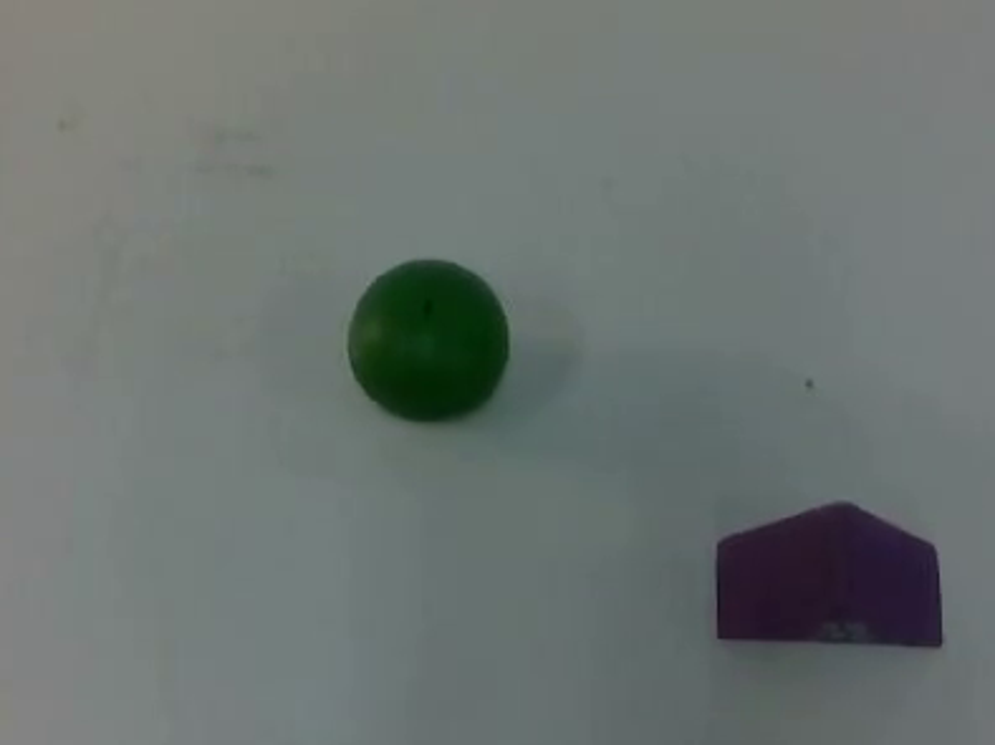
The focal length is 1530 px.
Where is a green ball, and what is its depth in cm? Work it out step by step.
Position in the image: (428, 337)
Edges: (428, 261), (428, 423)
Span in pixels = 423 - 261 = 162 px
Physical span ≈ 4.4 cm
Depth = focal length × physical span / span in pixels = 1530 × 4.4 / 162 = 41.6 cm
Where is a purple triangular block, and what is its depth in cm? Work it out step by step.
Position in the image: (829, 579)
Edges: (715, 569), (937, 577)
Span in pixels = √((937 - 715)² + (577 - 569)²) = 222 px
Physical span ≈ 5.8 cm
Depth = focal length × physical span / span in pixels = 1530 × 5.8 / 222 = 40.0 cm
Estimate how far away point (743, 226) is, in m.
0.465
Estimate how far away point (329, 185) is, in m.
0.472
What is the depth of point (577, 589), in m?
0.419
